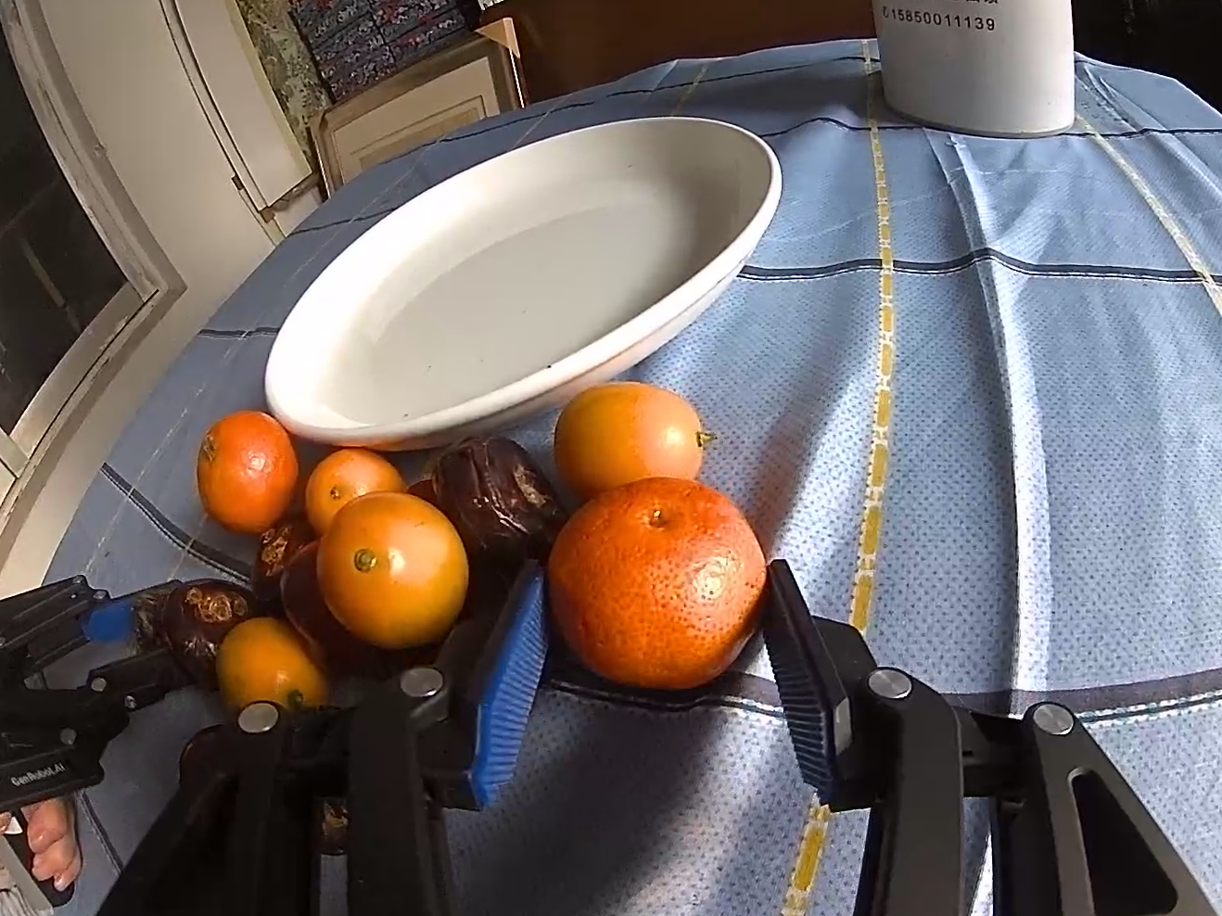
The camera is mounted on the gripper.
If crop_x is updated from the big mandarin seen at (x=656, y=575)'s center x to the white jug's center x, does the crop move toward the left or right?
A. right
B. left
A
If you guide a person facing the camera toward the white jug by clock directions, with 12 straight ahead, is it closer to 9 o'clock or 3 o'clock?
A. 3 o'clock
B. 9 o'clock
B
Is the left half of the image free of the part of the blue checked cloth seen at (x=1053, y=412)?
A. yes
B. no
A
